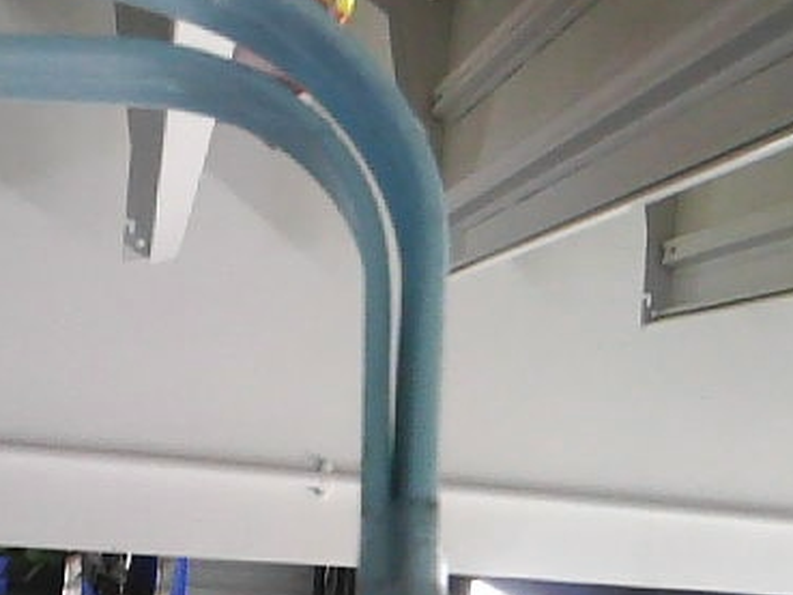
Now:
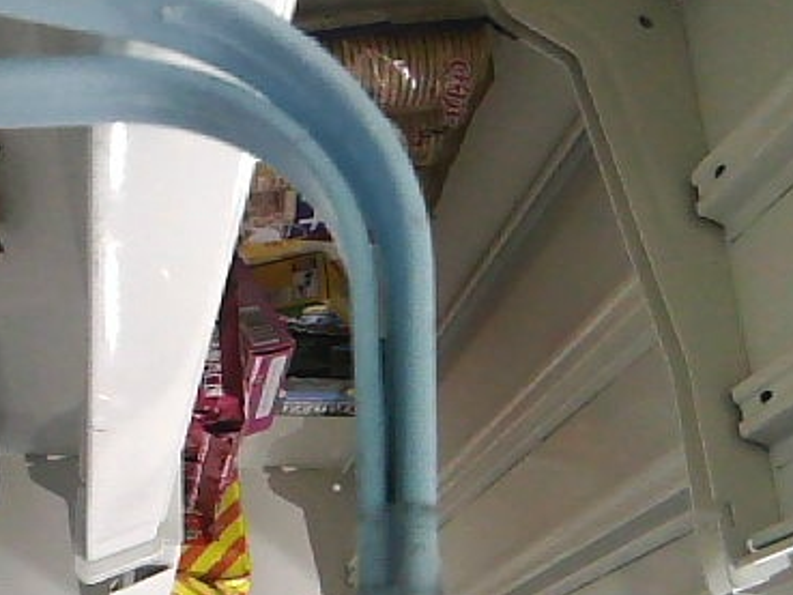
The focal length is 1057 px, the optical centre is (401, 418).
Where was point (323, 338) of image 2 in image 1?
out of view
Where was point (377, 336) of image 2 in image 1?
moved
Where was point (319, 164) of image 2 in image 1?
moved
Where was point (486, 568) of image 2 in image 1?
[642, 55]
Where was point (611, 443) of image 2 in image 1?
out of view
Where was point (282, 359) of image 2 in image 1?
out of view
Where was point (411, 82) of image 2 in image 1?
out of view
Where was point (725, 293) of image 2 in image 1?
out of view
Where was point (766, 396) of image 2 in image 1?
out of view
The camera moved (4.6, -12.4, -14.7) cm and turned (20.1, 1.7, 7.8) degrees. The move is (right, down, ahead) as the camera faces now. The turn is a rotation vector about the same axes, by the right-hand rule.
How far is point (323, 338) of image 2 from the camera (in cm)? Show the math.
Same point in image 1: out of view, so can't triangulate
Depth by eye ~ 77.4 cm
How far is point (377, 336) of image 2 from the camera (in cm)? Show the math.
Same point in image 1: it moved, so can't triangulate
Depth by eye ~ 10.5 cm
